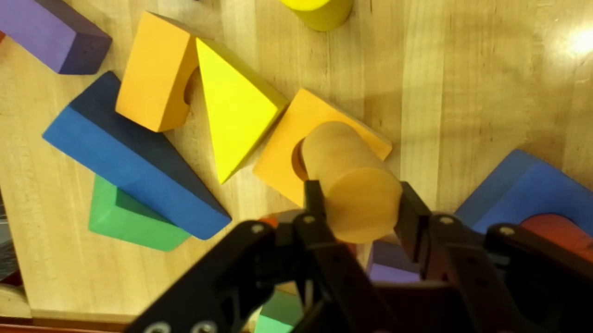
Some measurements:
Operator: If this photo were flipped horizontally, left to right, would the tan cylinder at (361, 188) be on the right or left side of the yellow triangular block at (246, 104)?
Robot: left
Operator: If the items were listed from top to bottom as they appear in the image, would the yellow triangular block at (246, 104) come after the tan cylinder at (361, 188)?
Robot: no
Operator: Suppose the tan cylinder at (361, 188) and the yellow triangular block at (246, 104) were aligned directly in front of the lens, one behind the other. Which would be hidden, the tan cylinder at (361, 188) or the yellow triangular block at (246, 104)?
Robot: the yellow triangular block
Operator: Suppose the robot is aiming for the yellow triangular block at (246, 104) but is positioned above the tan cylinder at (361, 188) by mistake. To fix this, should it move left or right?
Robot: left
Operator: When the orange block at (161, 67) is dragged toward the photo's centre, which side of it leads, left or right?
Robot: right
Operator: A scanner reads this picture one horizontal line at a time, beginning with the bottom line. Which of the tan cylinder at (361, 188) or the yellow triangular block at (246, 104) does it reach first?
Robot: the tan cylinder
